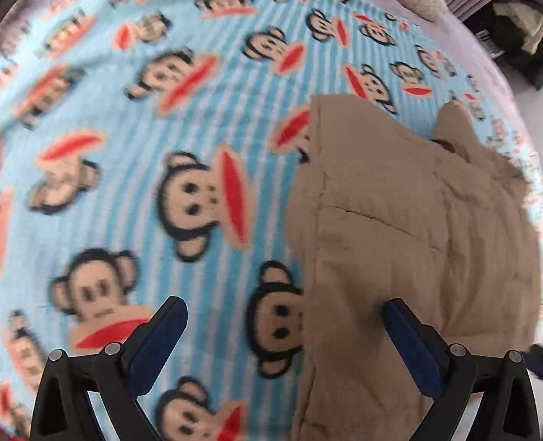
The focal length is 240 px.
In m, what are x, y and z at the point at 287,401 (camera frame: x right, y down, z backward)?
(0.010, 0.137, -0.141)

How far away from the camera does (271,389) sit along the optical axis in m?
0.142

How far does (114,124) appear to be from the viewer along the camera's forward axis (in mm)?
152

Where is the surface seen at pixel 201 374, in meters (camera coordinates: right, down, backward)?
(-0.050, 0.106, -0.133)

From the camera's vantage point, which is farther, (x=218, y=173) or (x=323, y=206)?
(x=218, y=173)

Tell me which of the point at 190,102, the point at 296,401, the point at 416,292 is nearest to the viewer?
the point at 416,292

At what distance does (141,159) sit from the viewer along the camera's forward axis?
0.155 metres

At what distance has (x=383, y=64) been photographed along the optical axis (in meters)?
0.261

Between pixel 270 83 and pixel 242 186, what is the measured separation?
11.1cm

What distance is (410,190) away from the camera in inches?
5.35

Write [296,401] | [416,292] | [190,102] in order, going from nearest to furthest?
[416,292] → [296,401] → [190,102]

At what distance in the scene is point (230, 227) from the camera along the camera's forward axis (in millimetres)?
162

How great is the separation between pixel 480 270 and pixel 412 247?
0.078 m

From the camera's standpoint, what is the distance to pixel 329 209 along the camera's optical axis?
12.1 cm

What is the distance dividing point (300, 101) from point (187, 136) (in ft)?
0.368

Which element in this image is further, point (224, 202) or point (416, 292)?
point (224, 202)

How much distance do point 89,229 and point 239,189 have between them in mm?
117

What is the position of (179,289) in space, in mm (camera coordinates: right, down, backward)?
(-62, 45, -144)

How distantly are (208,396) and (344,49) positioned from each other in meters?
0.399

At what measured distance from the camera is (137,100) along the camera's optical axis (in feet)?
0.527

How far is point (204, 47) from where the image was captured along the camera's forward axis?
0.186 m

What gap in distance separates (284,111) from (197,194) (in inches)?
4.29

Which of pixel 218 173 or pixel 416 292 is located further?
pixel 218 173
